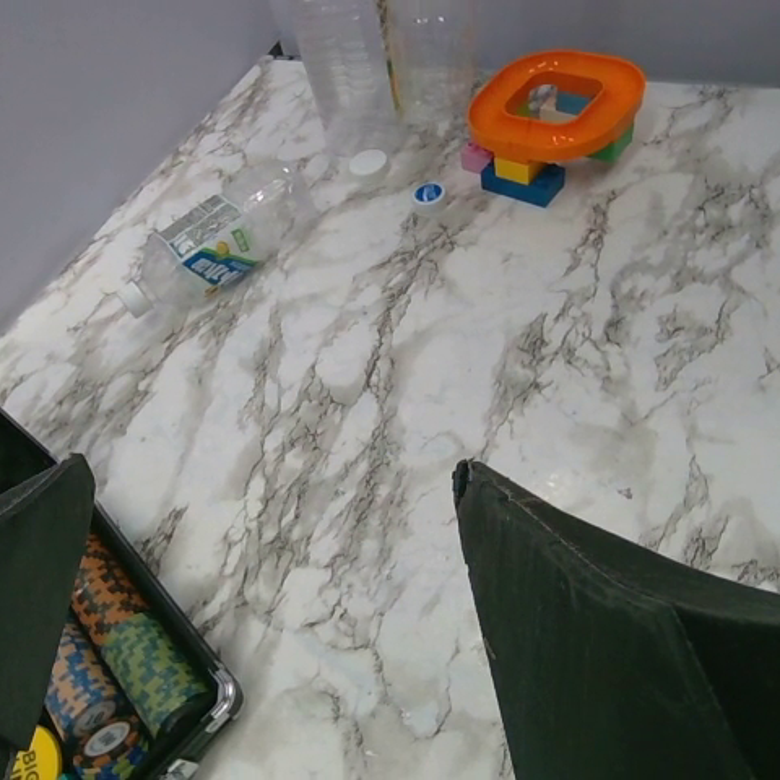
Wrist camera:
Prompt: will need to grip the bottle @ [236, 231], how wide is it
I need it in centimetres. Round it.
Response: about 7 centimetres

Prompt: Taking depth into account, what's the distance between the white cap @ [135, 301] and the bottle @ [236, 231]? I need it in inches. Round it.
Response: about 4 inches

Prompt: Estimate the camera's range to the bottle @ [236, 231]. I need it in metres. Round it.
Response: about 0.56 metres

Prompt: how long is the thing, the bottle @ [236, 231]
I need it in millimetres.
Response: about 198 millimetres

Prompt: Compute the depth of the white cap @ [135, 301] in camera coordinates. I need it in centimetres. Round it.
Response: about 57 centimetres

